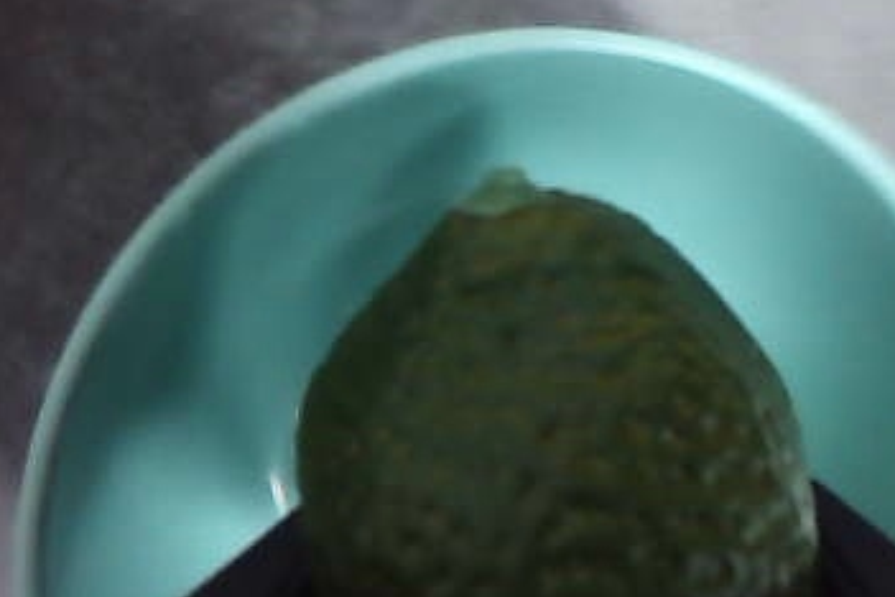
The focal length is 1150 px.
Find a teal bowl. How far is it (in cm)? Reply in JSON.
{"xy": [161, 457], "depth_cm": 15.1}
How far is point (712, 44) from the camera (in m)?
0.204
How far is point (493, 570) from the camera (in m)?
0.087
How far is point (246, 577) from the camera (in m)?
0.099
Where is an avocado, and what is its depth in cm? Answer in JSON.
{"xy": [559, 521], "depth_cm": 8.8}
